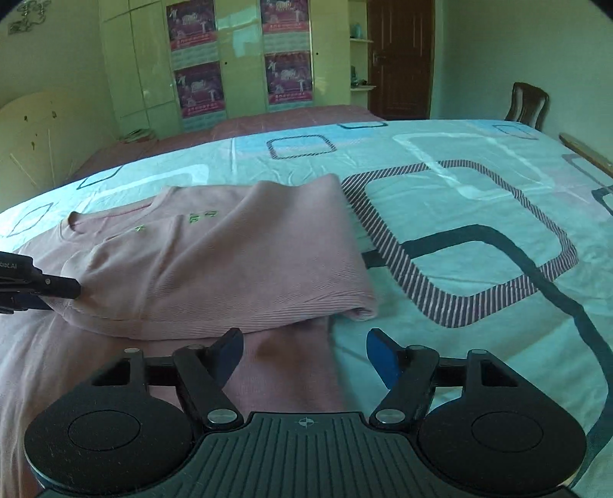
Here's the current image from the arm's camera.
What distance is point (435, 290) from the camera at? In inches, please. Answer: About 8.1 in from the camera.
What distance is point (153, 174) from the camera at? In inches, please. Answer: About 16.5 in from the camera.
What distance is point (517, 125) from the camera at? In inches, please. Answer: About 23.4 in from the camera.
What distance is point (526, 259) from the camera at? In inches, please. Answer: About 8.6 in from the camera.
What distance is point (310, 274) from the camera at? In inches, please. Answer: About 7.8 in from the camera.
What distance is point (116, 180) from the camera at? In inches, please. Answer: About 17.0 in from the camera.
